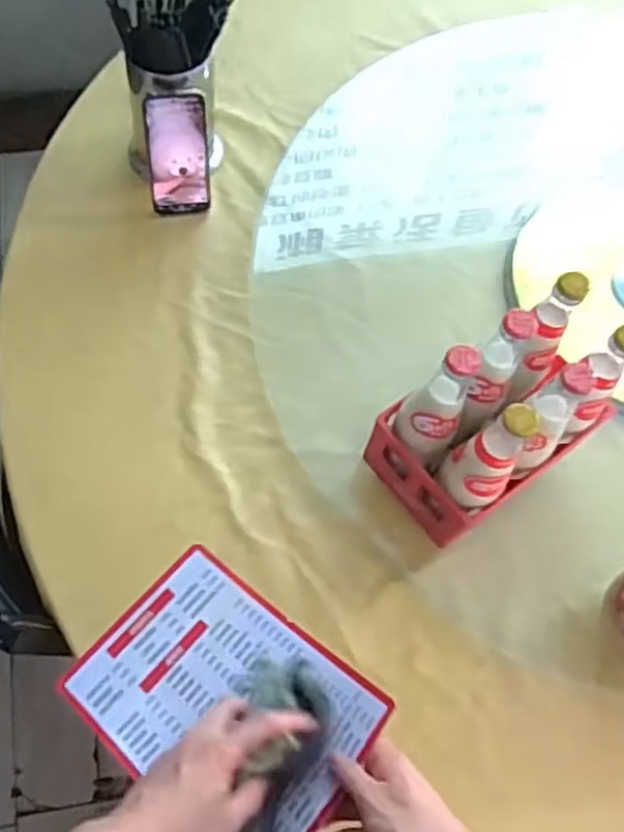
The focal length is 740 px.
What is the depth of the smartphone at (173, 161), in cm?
91.2
